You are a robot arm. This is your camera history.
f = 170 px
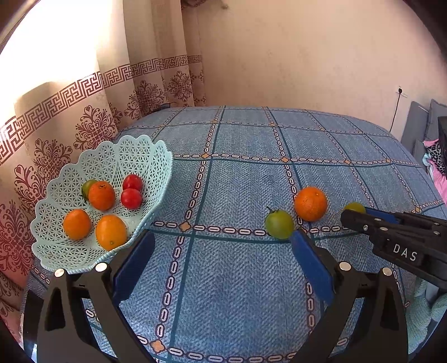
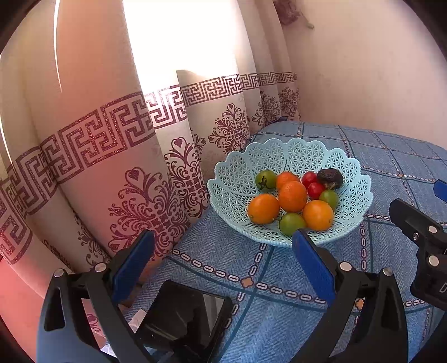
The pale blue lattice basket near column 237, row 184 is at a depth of 26 centimeters.
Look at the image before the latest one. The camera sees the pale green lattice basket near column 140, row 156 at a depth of 23 centimeters.
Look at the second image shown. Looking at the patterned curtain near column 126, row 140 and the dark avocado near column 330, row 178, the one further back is the dark avocado.
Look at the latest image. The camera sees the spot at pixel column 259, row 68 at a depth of 51 centimeters.
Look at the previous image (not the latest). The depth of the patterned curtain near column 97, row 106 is 29 centimeters.
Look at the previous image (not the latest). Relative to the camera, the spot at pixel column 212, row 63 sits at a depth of 88 centimeters.
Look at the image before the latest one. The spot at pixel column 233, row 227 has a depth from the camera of 18 centimeters.
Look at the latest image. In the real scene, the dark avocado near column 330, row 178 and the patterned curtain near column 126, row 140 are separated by 25 centimeters, point to point.
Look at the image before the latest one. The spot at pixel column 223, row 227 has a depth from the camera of 18 centimeters.
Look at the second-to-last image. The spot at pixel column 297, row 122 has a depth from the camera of 38 centimeters.
